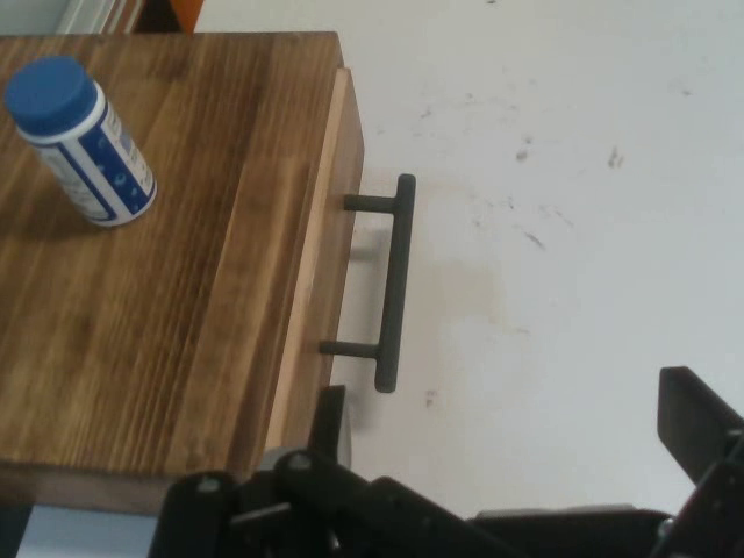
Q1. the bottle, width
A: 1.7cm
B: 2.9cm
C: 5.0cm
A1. C

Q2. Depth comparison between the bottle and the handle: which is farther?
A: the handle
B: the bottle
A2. A

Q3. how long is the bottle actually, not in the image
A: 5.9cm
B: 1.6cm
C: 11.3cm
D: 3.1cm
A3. C

